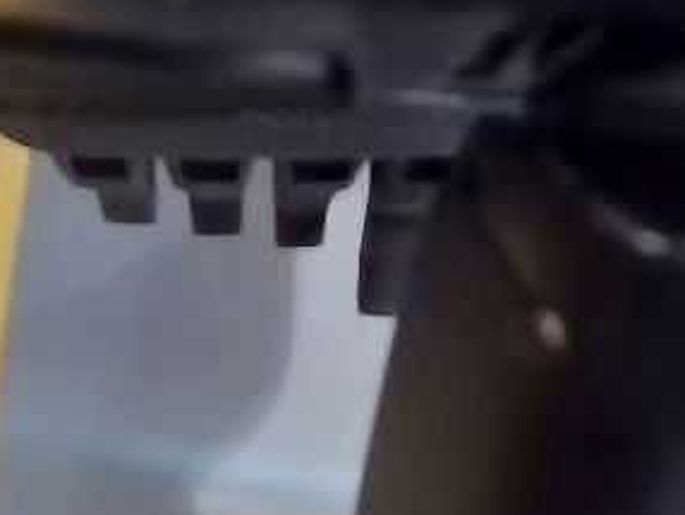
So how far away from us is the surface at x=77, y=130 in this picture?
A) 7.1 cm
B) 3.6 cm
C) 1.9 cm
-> A
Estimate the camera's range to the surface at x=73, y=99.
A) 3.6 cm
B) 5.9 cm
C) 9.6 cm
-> B
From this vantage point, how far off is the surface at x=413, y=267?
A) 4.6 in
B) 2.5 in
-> B
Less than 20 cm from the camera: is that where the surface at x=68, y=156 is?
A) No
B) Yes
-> B
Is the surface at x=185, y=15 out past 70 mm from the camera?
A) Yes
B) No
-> B
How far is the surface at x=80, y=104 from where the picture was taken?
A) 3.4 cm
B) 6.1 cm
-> B
